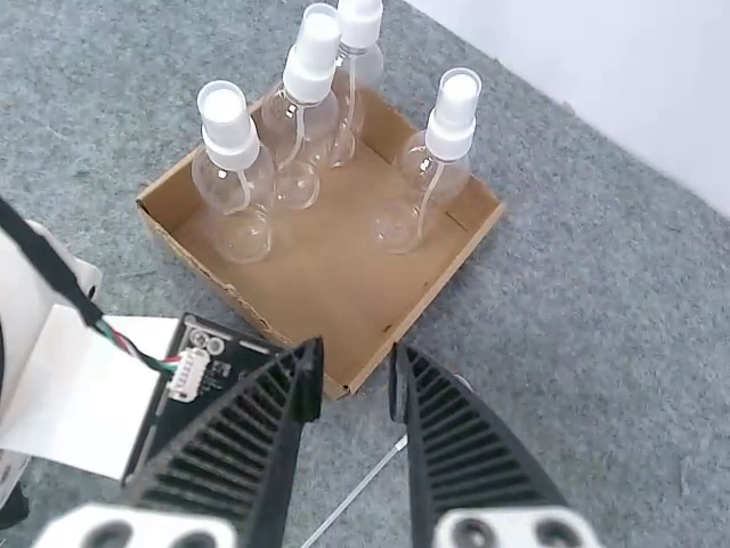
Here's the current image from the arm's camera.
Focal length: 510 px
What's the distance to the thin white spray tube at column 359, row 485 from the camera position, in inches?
approx. 12.3 inches
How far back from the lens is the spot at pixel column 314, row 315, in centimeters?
approx. 33.8 centimeters
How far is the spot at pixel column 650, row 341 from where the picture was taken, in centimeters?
approx. 41.6 centimeters
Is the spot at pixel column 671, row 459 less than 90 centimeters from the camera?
yes
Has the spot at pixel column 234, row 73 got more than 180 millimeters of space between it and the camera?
yes
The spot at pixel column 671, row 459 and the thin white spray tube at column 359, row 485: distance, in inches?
approx. 9.5 inches
